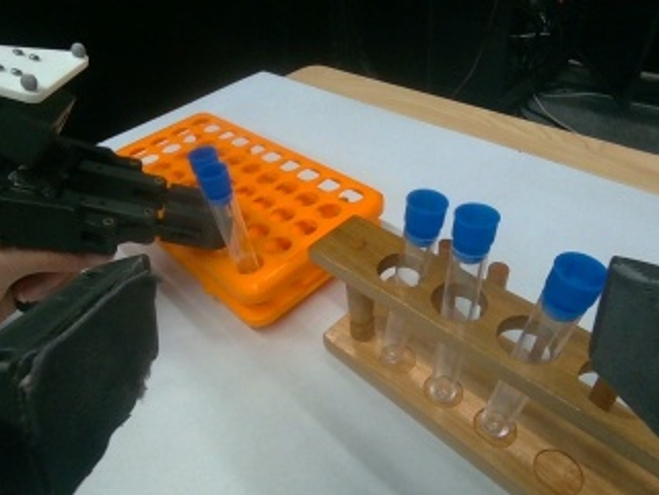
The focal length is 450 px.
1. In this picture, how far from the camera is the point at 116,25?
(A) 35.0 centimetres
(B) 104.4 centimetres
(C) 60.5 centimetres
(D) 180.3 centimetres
(B) 104.4 centimetres
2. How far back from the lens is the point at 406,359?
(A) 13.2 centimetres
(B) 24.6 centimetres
(B) 24.6 centimetres
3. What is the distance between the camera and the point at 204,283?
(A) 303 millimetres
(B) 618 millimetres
(A) 303 millimetres
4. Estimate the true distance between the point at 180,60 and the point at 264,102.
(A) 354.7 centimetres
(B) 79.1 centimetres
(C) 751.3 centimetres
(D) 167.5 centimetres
(B) 79.1 centimetres
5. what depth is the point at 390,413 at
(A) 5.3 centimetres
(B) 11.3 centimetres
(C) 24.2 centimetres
(C) 24.2 centimetres
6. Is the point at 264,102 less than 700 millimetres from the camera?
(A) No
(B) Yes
(B) Yes
